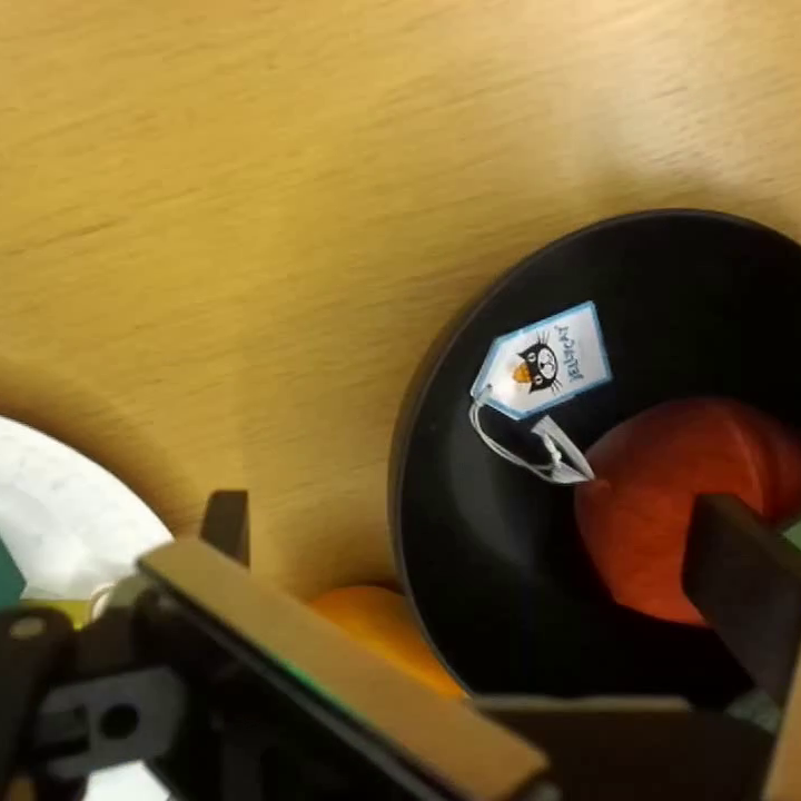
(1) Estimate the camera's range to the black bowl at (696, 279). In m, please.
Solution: roughly 0.285 meters
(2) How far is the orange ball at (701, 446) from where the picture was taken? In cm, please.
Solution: roughly 26.9 centimeters
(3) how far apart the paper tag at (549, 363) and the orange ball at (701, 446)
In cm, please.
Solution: roughly 6.2 centimeters
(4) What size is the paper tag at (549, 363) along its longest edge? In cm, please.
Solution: roughly 5.2 centimeters
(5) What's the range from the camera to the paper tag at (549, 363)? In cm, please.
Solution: roughly 30.6 centimeters
